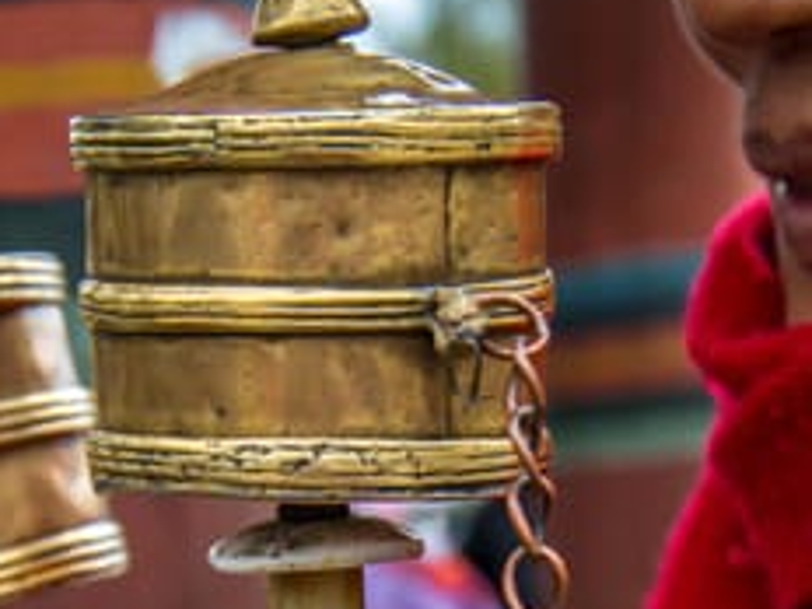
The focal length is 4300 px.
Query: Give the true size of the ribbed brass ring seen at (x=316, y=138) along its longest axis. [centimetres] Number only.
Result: 7.5
